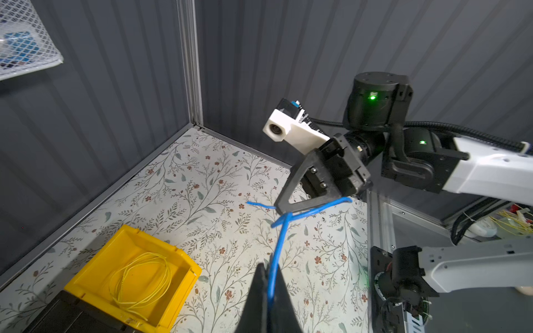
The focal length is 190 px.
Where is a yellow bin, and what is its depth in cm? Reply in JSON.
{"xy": [130, 243], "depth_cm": 41.1}
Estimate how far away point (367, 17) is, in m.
0.413
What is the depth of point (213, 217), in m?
0.518
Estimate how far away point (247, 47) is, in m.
0.547
